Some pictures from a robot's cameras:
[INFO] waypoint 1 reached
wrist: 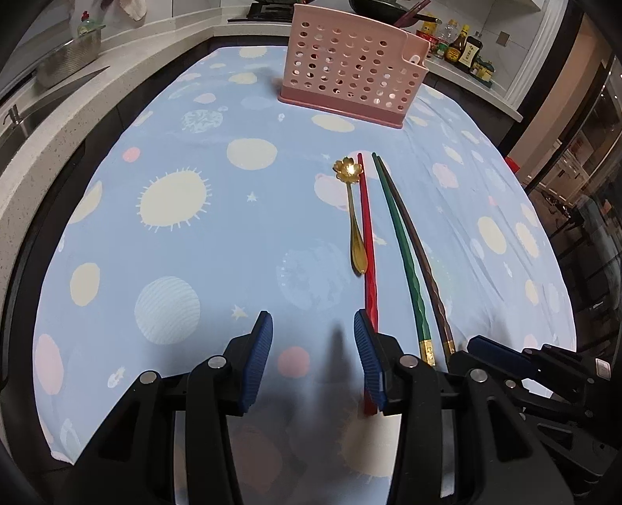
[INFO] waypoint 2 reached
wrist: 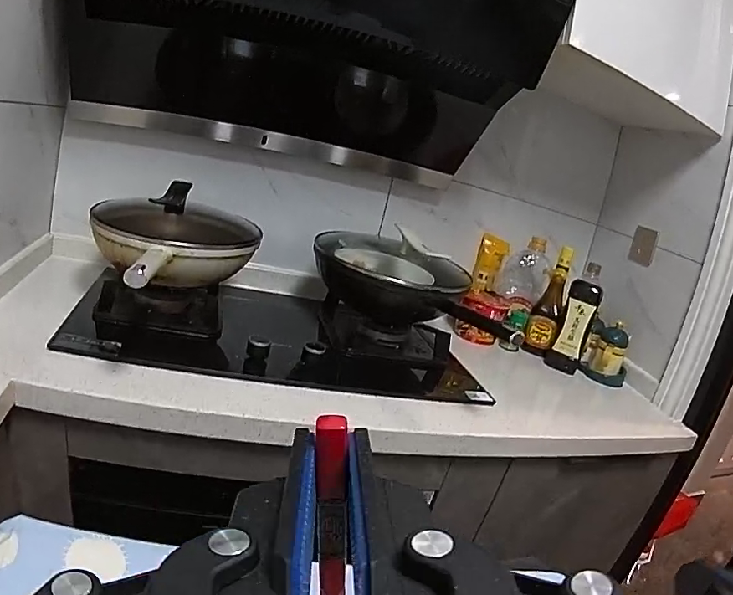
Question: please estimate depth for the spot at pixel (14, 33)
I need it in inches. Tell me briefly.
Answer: 23.3 inches, roughly.

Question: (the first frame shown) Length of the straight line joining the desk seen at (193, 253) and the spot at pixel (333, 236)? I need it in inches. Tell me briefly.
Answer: That's roughly 4.1 inches.

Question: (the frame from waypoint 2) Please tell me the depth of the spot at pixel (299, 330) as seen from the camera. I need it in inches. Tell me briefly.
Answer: Around 39.1 inches.

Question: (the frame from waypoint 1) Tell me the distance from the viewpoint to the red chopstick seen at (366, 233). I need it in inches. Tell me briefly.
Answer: Somewhere near 7.4 inches.

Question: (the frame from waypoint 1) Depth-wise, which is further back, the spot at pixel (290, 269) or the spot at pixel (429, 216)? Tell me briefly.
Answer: The more distant is the spot at pixel (429, 216).

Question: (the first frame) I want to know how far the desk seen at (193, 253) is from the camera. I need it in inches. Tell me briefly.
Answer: Roughly 6.1 inches.

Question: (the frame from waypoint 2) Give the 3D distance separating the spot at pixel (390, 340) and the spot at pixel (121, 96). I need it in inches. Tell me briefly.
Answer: ~29.5 inches

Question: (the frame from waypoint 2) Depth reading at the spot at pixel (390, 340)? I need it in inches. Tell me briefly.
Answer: Depth: 39.4 inches.

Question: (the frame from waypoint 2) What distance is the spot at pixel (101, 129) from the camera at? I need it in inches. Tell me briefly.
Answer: It's 39.5 inches away.

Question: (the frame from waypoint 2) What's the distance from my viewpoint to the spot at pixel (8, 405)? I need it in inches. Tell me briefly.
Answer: Roughly 21.5 inches.

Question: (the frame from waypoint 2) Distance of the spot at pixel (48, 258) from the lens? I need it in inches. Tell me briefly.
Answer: Around 40.0 inches.

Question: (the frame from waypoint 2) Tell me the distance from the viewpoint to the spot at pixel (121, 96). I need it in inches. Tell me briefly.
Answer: 36.5 inches, roughly.

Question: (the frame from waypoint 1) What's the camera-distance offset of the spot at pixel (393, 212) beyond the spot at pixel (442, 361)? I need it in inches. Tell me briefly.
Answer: Something like 2.4 inches.

